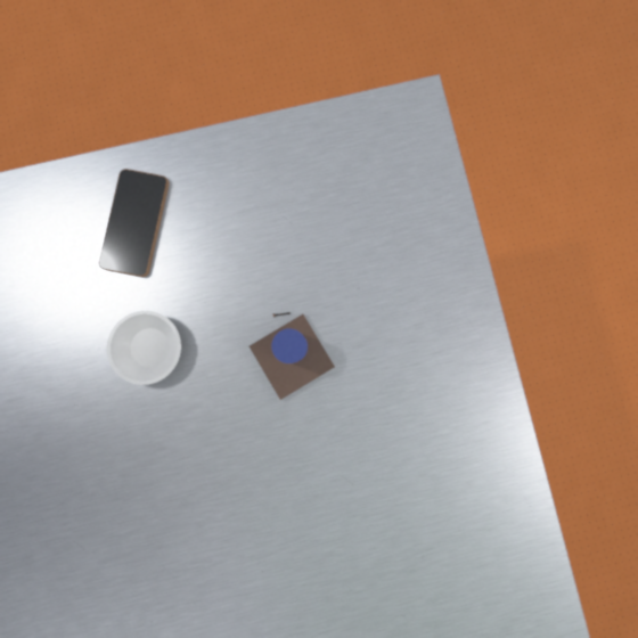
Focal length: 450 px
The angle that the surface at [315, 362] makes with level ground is 0°.
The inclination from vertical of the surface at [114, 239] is 90°.
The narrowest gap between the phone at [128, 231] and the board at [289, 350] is 169 millimetres.
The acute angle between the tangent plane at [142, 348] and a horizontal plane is 0°.
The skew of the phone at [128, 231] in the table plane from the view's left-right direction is 79°.
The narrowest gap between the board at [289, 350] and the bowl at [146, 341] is 86 millimetres.
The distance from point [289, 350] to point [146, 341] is 208 millimetres.
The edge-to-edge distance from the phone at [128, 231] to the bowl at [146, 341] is 51 millimetres.
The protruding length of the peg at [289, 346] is 61 millimetres.
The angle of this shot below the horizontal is 85°.
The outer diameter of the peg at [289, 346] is 41 millimetres.
